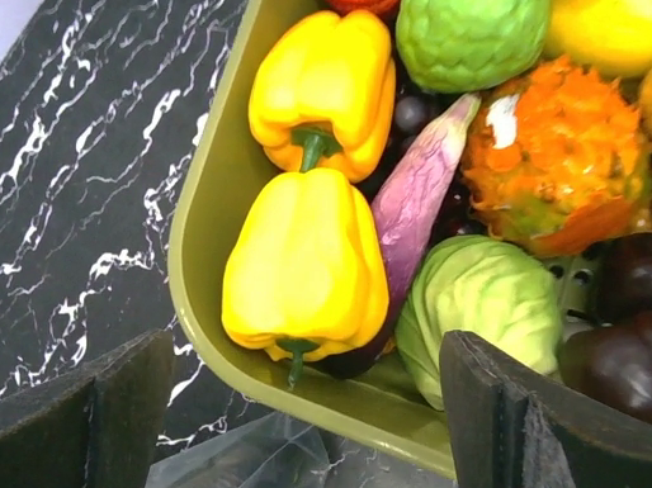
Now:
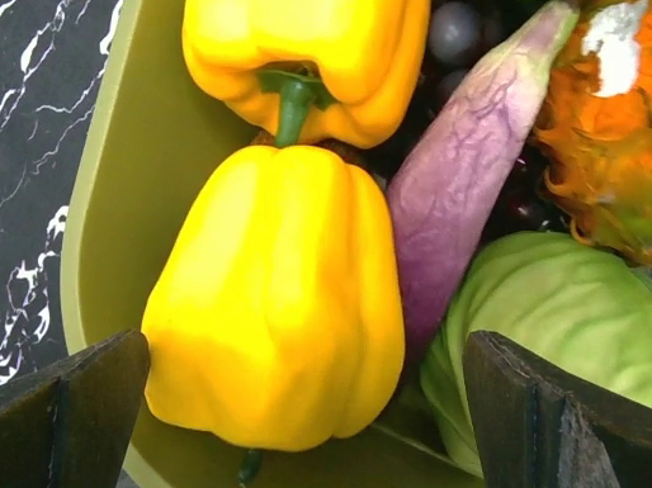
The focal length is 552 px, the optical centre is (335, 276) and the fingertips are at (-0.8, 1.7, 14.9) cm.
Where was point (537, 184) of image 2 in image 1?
[467, 210]
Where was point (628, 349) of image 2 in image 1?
[522, 291]
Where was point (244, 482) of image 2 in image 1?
[293, 382]
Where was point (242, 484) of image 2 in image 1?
[292, 383]
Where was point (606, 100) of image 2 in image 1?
[501, 150]
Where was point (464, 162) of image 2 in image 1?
[419, 184]
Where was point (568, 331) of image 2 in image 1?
[486, 281]
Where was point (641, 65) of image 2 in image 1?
[517, 129]
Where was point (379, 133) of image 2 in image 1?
[364, 170]
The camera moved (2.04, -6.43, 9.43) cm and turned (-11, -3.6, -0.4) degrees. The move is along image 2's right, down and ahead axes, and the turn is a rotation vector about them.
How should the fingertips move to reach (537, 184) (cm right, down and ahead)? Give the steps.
In image 1: (467, 210)
Lens distortion: small
Without the rotation = (467, 210) rotated by (11, 3.6, 0.4) degrees = (512, 97)
Parallax in y = 97 − 184 = -87 px
Pixels from centre = 97 − 276 = -179 px
Depth = (focal length × move down − pixels from centre × move ahead) ÷ parallax = (552 × (-6.43) − (-179) × 9.43) ÷ (-87) = (-3549.36 − (-1687.97)) ÷ (-87) = -1861.39 ÷ (-87) = 21.4 cm
Right of the camera = (x − centre x) × depth ÷ focal length = (537 − 335) × 21.4 ÷ 552 = 7.8 cm
Down from the camera = (y − centre y) × depth ÷ focal length = (184 − 276) × 21.4 ÷ 552 = -3.6 cm
From the fingertips = (right, down, depth) − fingertips = (7.8, -3.6, 21.4) − (-0.8, 1.7, 14.9) = (8.6, -5.3, 6.5) cm
Would the fingertips close on that exact spot? no
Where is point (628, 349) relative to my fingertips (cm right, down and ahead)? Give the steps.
In image 1: (522, 291)
Lens distortion: small
Without the rotation = (522, 291) rotated by (11, 3.6, 0.4) degrees = (565, 185)
Parallax in y = 185 − 349 = -164 px
Pixels from centre = 185 − 276 = -91 px
Depth = (focal length × move down − pixels from centre × move ahead) ÷ parallax = (552 × (-6.43) − (-91) × 9.43) ÷ (-164) = (-3549.36 − (-858.13)) ÷ (-164) = -2691.23 ÷ (-164) = 16.4 cm
Right of the camera = (x − centre x) × depth ÷ focal length = (628 − 335) × 16.4 ÷ 552 = 8.7 cm
Down from the camera = (y − centre y) × depth ÷ focal length = (349 − 276) × 16.4 ÷ 552 = 2.2 cm
From the fingertips = (right, down, depth) − fingertips = (8.7, 2.2, 16.4) − (-0.8, 1.7, 14.9) = (9.5, 0.5, 1.5) cm
Would the fingertips close on that exact spot? no
